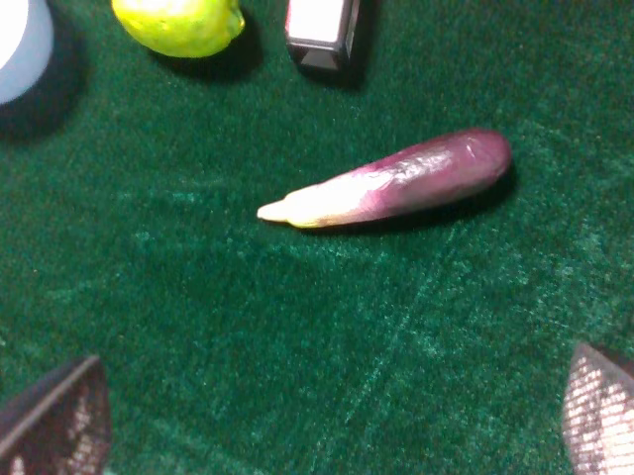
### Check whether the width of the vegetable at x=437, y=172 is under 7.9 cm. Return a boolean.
true

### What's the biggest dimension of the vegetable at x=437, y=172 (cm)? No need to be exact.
about 15 cm

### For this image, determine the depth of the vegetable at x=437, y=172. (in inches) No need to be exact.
about 15 in

